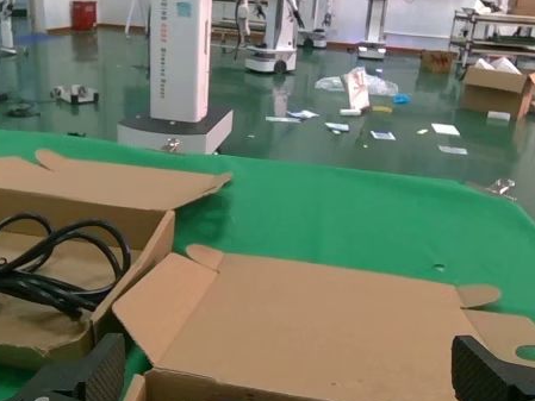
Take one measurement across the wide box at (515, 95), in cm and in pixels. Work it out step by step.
True span ~ 39.8 cm
Edges: (513, 118), (517, 74)
Apparent span = sqrt((517 - 513)**2 + (118 - 74)**2) = 44 px
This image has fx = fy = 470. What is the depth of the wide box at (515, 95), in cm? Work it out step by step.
Distance from the camera = focal length * true span / apparent span = 470 * 39.8 / 44 = 425.1 cm
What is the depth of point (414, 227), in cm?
60.1
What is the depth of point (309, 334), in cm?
35.8
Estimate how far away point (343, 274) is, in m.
0.48
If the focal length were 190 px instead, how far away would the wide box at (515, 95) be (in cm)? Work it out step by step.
Distance from the camera = focal length * true span / apparent span = 190 * 39.8 / 44 = 171.9 cm
